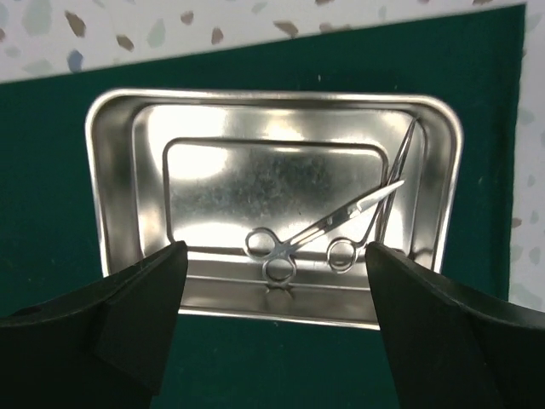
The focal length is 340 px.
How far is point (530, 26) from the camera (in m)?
0.221
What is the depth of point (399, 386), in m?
0.110
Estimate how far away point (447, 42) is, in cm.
22.6
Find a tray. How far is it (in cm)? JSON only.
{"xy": [199, 168], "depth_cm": 26.6}
